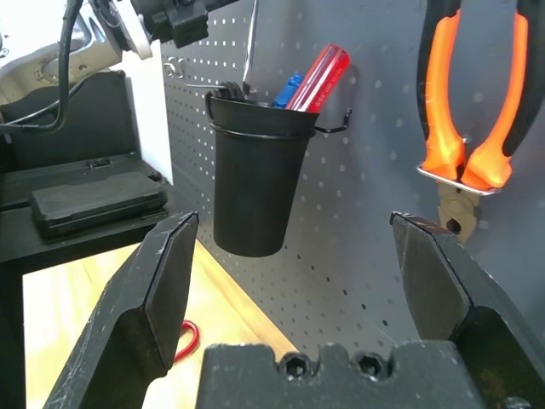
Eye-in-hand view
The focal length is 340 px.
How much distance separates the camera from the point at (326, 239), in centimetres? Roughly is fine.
By my estimate, the point at (326, 239) is 34 cm from the camera.
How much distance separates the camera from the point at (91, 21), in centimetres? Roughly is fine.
By my estimate, the point at (91, 21) is 25 cm from the camera.
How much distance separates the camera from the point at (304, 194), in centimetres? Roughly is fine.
By my estimate, the point at (304, 194) is 35 cm from the camera.
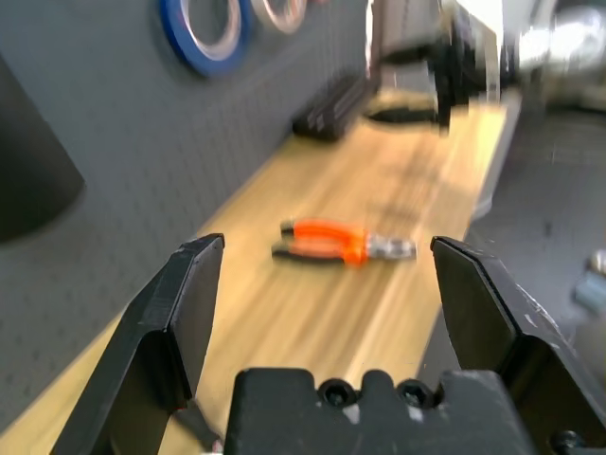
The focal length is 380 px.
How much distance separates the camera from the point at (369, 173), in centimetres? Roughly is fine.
By my estimate, the point at (369, 173) is 51 cm from the camera.
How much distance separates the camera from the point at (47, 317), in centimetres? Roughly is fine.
By my estimate, the point at (47, 317) is 32 cm from the camera.
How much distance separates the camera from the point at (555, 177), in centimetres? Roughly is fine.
By my estimate, the point at (555, 177) is 134 cm from the camera.
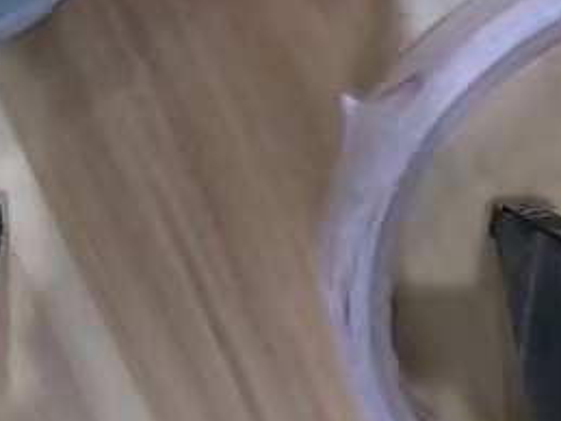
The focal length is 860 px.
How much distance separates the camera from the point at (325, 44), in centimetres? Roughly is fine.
By my estimate, the point at (325, 44) is 12 cm from the camera.
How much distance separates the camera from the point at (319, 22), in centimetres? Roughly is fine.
By my estimate, the point at (319, 22) is 11 cm from the camera.
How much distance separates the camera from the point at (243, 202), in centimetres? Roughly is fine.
By my estimate, the point at (243, 202) is 12 cm from the camera.
